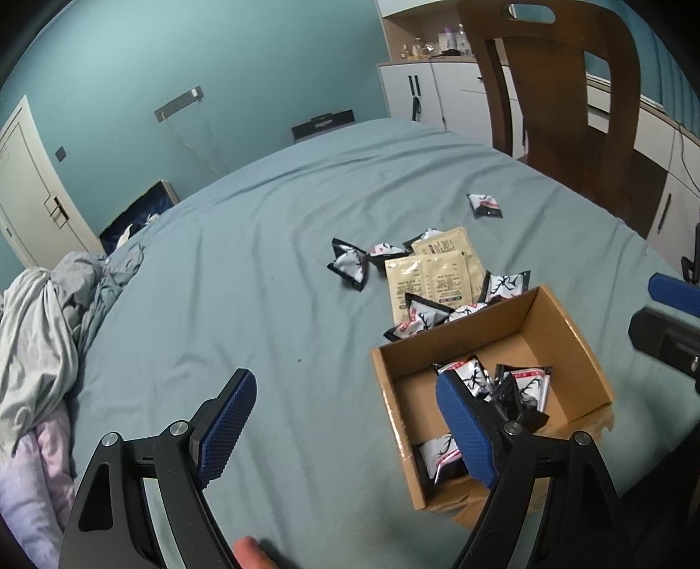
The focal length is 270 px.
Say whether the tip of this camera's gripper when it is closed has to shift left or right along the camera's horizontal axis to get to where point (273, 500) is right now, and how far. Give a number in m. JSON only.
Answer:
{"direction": "left", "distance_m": 0.071}

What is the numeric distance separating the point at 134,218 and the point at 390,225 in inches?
71.33

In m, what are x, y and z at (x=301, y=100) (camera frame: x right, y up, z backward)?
(-0.302, 1.304, -1.399)

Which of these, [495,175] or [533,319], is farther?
[495,175]

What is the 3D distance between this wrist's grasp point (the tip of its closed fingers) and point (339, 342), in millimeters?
173

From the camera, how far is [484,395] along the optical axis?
0.204 m

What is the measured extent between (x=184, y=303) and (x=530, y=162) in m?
0.856

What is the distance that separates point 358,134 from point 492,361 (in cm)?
83.8

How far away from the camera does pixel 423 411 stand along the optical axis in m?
0.235

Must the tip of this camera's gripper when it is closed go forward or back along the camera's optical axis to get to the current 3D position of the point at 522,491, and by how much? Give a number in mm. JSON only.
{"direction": "back", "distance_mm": 87}

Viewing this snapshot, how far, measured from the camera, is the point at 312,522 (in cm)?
18.2

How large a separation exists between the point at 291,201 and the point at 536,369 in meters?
0.540

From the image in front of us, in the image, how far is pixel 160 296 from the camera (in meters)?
0.452

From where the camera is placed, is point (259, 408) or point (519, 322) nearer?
point (519, 322)

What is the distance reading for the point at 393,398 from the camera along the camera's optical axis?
18.1 centimetres

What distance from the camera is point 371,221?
434 mm

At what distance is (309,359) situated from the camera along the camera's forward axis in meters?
0.296

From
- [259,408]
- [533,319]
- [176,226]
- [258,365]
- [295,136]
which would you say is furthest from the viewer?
[295,136]

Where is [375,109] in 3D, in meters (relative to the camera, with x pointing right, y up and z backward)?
(0.200, 1.369, -1.591)

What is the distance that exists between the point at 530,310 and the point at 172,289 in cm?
57.5

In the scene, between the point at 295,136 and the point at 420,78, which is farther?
the point at 295,136

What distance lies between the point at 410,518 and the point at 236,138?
1922 mm

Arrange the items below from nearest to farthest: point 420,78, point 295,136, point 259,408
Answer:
point 259,408, point 420,78, point 295,136

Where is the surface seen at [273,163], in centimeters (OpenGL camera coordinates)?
(-24.5, 44.9, -78.7)

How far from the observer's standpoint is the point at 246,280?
1.344 ft

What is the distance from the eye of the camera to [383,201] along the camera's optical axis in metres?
0.467

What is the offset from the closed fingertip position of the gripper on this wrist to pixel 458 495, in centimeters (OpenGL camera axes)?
(7.6, -9.9, -0.6)
